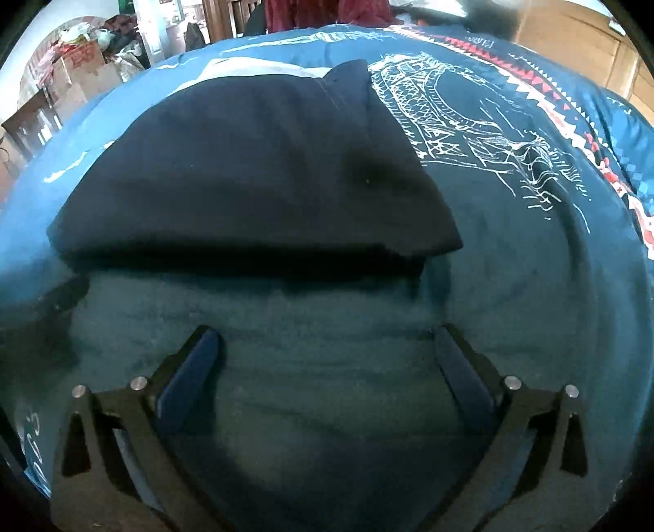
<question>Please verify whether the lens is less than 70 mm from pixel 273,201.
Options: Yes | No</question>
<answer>No</answer>
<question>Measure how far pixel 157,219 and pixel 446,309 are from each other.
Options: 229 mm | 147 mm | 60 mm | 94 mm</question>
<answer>147 mm</answer>
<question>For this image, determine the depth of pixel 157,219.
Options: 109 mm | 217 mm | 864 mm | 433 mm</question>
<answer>109 mm</answer>
